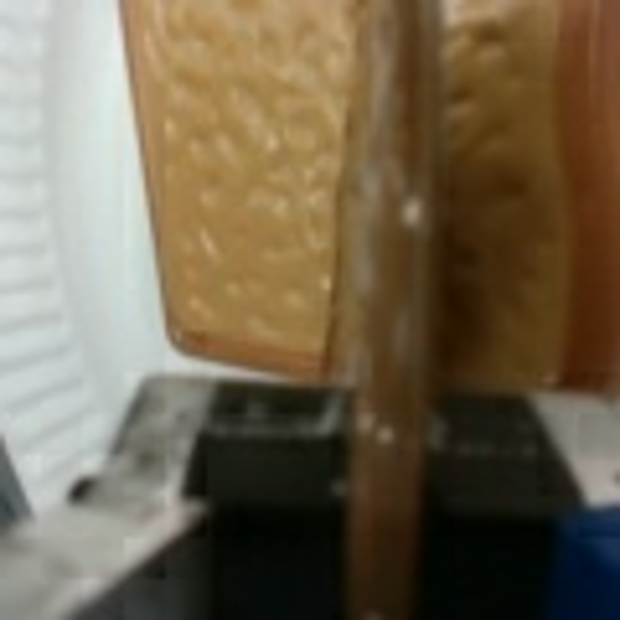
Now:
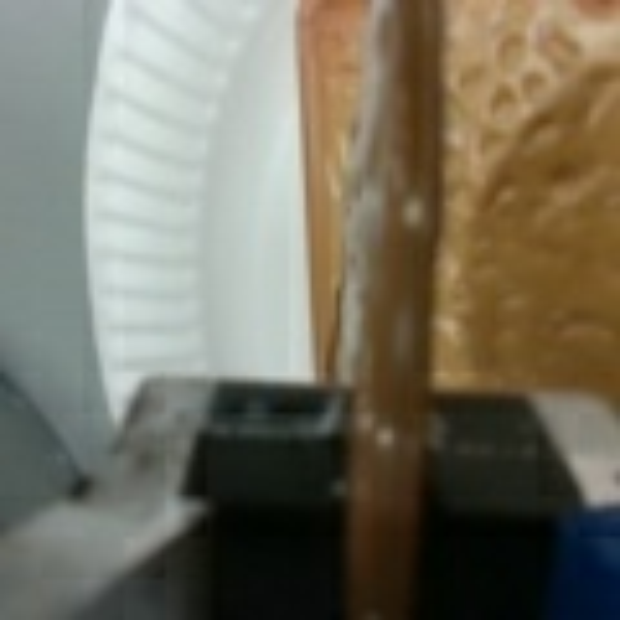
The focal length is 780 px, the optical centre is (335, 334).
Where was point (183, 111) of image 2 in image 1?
out of view
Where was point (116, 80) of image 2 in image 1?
out of view
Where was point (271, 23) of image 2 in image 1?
out of view
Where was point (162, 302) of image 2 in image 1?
[14, 218]
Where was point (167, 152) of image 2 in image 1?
out of view
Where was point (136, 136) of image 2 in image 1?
out of view
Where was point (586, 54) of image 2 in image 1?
out of view
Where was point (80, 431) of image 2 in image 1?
out of view
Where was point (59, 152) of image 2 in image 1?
out of view
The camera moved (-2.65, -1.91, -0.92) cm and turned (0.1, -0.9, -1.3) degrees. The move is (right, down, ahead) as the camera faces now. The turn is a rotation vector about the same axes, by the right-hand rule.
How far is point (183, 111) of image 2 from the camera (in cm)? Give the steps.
Match in image 1: out of view, so can't triangulate
Depth by eye ≈ 16.7 cm
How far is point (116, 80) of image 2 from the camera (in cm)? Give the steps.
Match in image 1: out of view, so can't triangulate
Depth by eye ≈ 17.0 cm
